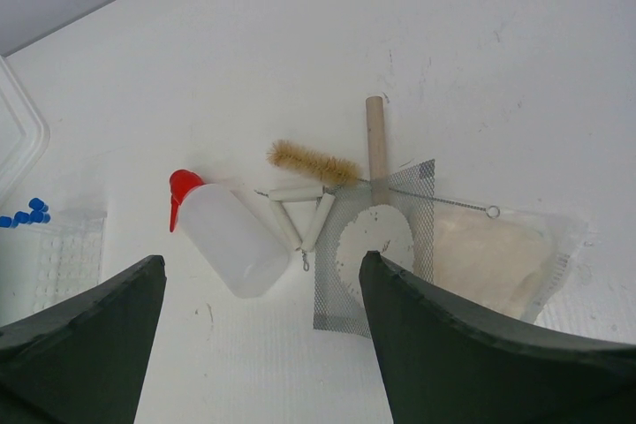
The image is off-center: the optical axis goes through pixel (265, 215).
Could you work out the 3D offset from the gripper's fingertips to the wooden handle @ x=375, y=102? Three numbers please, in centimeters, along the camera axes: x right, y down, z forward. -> (9.3, -11.2, 16.7)
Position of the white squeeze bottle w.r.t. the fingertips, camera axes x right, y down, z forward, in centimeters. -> (-1.8, 1.2, 17.1)
